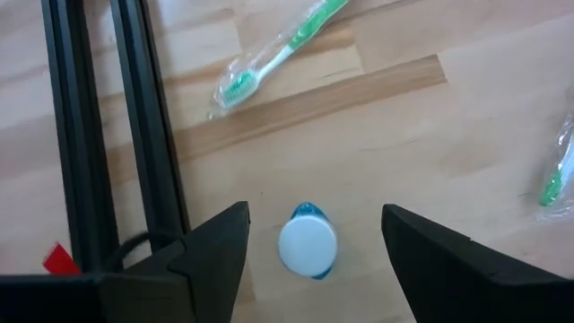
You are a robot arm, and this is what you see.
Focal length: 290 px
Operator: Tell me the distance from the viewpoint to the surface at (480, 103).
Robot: 19.6 centimeters
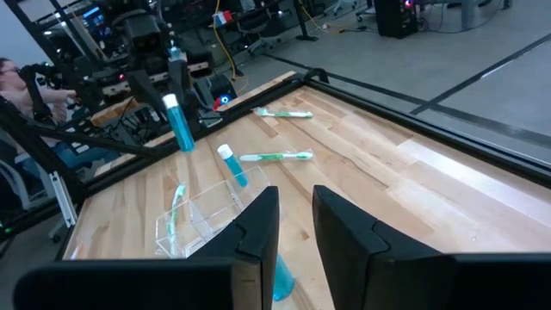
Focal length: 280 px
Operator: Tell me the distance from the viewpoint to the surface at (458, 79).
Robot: 215.5 centimeters
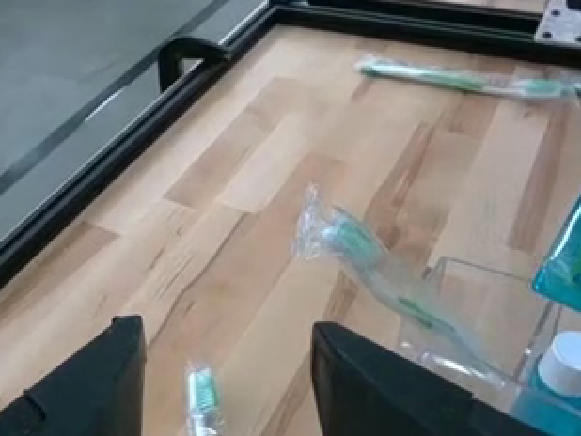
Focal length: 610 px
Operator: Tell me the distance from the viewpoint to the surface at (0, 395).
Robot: 36.4 centimeters
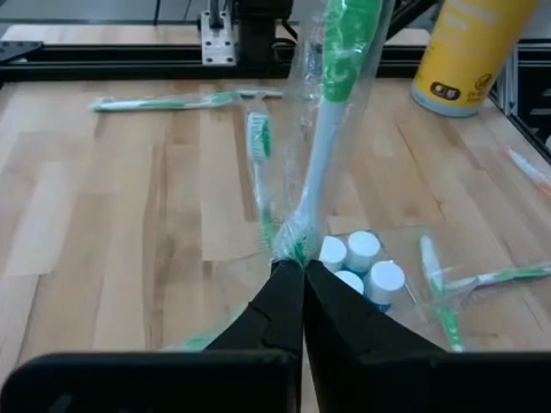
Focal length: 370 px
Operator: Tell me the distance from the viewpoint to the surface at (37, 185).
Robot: 39.4 centimeters
